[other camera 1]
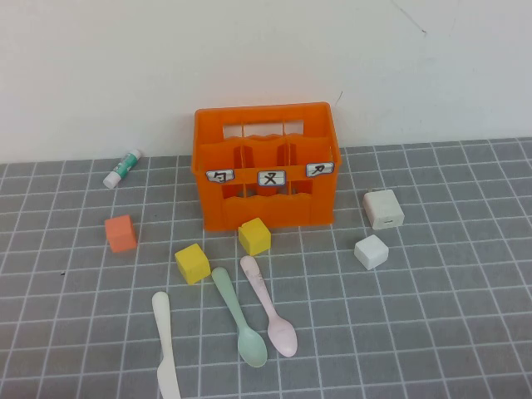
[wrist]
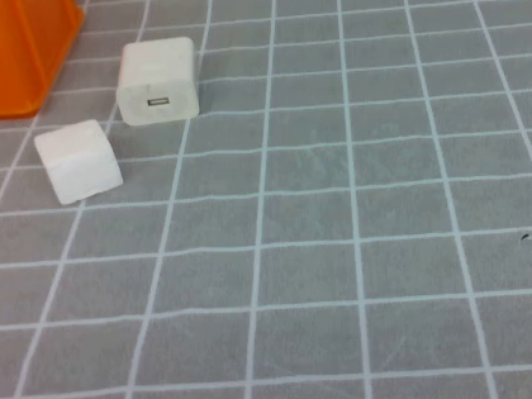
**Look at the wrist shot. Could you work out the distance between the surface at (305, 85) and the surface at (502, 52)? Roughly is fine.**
14 centimeters.

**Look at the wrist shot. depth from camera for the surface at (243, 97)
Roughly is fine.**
50 centimeters.

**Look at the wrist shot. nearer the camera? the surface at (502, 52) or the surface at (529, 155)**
The surface at (529, 155).

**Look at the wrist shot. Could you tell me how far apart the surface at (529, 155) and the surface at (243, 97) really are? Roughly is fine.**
19 centimeters.

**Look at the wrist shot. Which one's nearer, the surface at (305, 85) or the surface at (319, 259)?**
The surface at (319, 259).

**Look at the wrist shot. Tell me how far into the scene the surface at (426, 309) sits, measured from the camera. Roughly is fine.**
35 centimeters.

